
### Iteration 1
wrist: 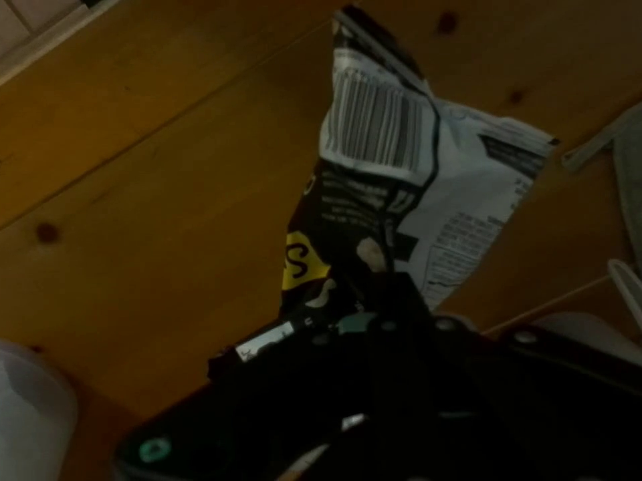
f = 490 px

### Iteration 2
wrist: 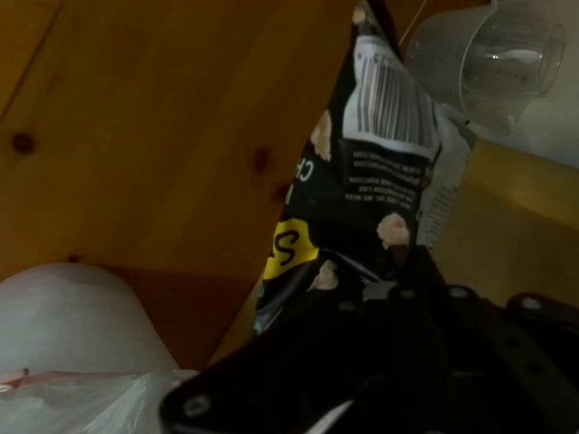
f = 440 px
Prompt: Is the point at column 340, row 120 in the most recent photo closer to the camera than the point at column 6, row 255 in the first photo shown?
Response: yes

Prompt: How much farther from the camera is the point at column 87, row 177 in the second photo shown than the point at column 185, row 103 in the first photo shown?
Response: 3.7 in

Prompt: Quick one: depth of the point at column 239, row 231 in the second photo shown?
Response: approx. 20.9 in

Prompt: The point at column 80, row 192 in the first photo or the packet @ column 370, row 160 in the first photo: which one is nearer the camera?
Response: the packet @ column 370, row 160 in the first photo

